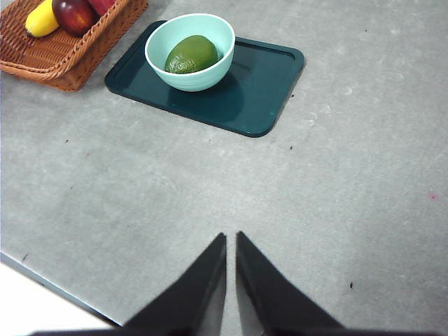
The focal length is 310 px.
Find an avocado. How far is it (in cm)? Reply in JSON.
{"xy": [190, 55], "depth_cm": 41.5}
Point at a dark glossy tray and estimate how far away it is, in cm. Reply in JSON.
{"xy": [269, 92], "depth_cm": 43.2}
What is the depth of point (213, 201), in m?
0.362
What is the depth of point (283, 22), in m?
0.509
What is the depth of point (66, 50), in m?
0.520
